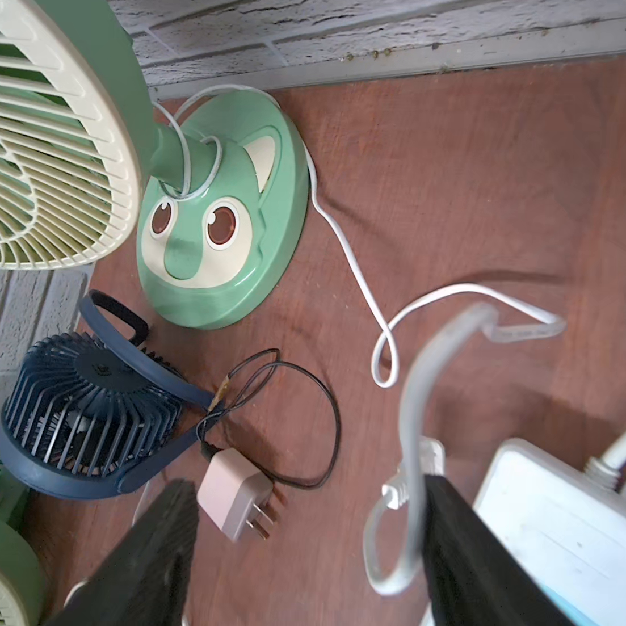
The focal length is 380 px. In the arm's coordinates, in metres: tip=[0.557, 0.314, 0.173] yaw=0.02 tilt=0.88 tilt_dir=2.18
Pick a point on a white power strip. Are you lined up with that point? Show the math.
White power strip: pixel (624, 572)
Where the gripper would land if lowered straight down: (465, 436)
Offset right in the image ≈ 0.065 m
Offset up in the image ≈ -0.042 m
Image right, in the arm's axes = (cos(yaw), sin(yaw)) = (cos(0.02), sin(0.02)) = (1.000, 0.020)
Image up, in the arm's axes = (-sin(yaw), cos(yaw)) = (-0.020, 1.000)
Move = offset right * image right + offset up * image up = 0.065 * (1.000, 0.020) + (-0.042) * (-0.020, 1.000) = (0.066, -0.041) m
Target = tip + move = (0.557, 0.314) + (0.066, -0.041) = (0.623, 0.273) m
Length of the move = sqrt(0.066^2 + (-0.041)^2) = 0.078 m
Lined up (within 0.02 m)? 0.078 >= 0.02, so no
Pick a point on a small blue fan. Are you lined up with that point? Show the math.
Small blue fan: pixel (98, 402)
Where the gripper would land if lowered straight down: (465, 436)
Offset right in the image ≈ -0.237 m
Offset up in the image ≈ 0.014 m
Image right, in the arm's axes = (cos(yaw), sin(yaw)) = (cos(0.02), sin(0.02)) = (1.000, 0.020)
Image up, in the arm's axes = (-sin(yaw), cos(yaw)) = (-0.020, 1.000)
Move = offset right * image right + offset up * image up = -0.237 * (1.000, 0.020) + 0.014 * (-0.020, 1.000) = (-0.237, 0.009) m
Target = tip + move = (0.557, 0.314) + (-0.237, 0.009) = (0.320, 0.323) m
Length of the move = sqrt((-0.237)^2 + 0.009^2) = 0.237 m
Lined up (within 0.02 m)? 0.237 >= 0.02, so no
